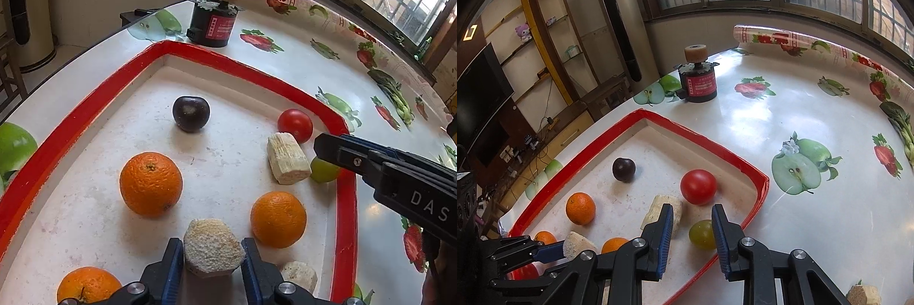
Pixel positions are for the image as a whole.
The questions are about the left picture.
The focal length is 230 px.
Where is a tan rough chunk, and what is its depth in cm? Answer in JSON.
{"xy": [213, 248], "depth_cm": 10.4}
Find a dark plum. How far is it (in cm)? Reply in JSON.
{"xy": [191, 114], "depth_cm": 16.2}
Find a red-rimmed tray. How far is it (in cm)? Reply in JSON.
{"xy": [36, 179], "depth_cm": 11.1}
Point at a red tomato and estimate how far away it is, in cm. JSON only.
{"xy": [295, 125], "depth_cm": 17.8}
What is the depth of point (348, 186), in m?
0.162
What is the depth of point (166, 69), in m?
0.214
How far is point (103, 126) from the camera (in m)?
0.162
